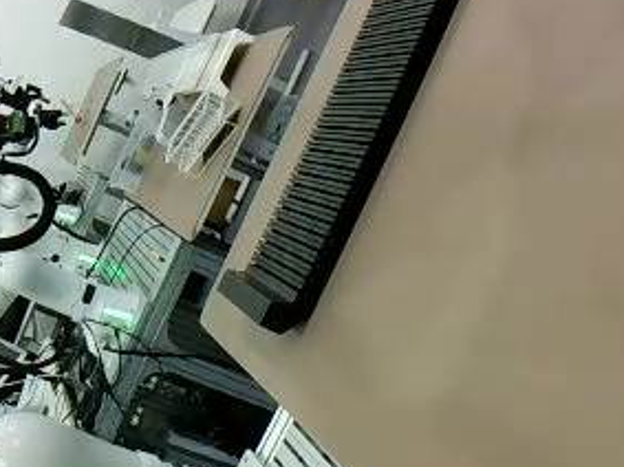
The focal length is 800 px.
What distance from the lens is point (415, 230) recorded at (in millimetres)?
738

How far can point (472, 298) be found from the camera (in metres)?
0.618

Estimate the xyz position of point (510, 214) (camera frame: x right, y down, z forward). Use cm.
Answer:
(15.9, -1.6, 62.1)

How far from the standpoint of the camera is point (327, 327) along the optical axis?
79.9 cm

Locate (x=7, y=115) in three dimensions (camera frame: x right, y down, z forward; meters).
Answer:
(-0.382, -0.156, 0.949)

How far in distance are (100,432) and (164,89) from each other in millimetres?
1348

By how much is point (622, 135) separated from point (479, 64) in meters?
0.240

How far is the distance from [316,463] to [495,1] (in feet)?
1.995

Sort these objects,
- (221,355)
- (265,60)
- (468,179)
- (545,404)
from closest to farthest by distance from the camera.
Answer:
(545,404)
(468,179)
(265,60)
(221,355)

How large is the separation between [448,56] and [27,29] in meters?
4.480

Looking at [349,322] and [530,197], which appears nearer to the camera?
[530,197]

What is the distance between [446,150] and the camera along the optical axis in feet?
2.452

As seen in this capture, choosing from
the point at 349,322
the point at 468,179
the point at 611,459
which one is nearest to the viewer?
the point at 611,459

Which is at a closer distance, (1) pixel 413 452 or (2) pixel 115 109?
(1) pixel 413 452

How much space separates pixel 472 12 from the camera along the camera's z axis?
2.659 ft

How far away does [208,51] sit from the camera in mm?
2464

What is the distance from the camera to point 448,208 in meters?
0.705

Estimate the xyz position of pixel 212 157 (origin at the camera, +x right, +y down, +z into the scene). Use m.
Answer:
(-0.260, -0.203, 2.086)

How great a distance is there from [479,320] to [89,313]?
1.539 metres

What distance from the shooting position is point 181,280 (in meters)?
2.035

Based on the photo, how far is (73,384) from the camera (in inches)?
87.53

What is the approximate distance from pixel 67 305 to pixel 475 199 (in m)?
1.503
